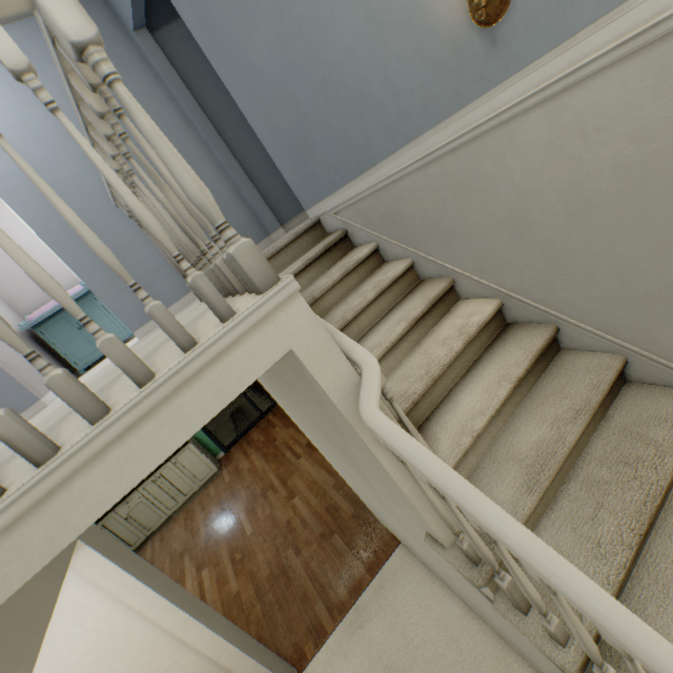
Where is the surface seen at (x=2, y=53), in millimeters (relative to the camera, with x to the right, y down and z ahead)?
(-673, -572, 679)

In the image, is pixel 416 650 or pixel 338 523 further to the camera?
pixel 338 523

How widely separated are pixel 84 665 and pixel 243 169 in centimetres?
403

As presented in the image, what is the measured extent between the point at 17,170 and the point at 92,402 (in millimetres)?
3211

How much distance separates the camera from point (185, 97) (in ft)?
10.4

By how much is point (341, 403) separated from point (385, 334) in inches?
38.0

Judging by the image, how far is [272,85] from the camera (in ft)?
7.00

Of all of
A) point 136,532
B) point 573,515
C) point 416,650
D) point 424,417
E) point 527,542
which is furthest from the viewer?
point 136,532

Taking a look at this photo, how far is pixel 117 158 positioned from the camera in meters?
1.28

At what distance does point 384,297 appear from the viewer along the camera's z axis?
2.22 metres

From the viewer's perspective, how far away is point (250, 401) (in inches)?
260

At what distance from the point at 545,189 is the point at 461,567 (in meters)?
1.54

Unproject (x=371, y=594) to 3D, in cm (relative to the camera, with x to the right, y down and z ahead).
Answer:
(30, 217, 282)

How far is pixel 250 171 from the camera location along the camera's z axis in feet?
11.9

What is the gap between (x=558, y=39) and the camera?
1.06 meters

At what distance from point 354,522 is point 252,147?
4.11 metres

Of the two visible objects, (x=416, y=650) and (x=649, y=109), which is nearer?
(x=649, y=109)

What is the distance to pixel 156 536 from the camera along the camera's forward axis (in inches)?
215

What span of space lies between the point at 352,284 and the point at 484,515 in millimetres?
1805

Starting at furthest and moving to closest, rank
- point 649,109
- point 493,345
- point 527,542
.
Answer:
1. point 493,345
2. point 649,109
3. point 527,542

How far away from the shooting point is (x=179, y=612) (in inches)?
80.3

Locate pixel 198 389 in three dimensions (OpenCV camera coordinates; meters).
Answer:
(-0.36, 0.14, 0.87)

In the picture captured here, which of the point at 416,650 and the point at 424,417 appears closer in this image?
the point at 424,417
